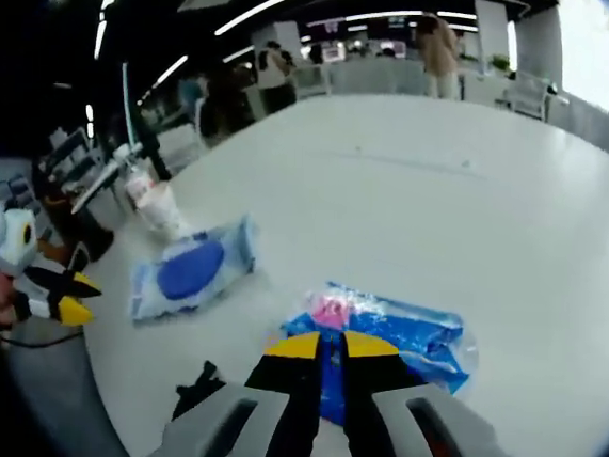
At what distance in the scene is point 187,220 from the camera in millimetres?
372

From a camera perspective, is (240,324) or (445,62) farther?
(445,62)

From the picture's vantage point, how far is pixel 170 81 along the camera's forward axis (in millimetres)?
3177

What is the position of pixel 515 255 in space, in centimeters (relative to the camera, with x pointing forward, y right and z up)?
(16.0, 22.1, -2.8)

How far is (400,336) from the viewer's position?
14.3cm

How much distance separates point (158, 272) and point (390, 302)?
0.297m

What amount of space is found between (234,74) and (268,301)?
14.390ft

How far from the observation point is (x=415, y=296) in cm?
17.3

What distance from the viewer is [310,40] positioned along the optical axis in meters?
2.649

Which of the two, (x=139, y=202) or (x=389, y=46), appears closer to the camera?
(x=139, y=202)

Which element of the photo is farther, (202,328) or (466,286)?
(202,328)

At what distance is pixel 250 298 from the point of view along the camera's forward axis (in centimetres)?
21.8

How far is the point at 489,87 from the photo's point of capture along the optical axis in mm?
1670

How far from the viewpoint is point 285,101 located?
3.121 m

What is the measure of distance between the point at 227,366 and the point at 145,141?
69.2cm

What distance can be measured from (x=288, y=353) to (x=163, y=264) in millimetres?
278

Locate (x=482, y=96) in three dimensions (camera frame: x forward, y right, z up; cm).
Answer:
(180.4, 217.4, 168.6)
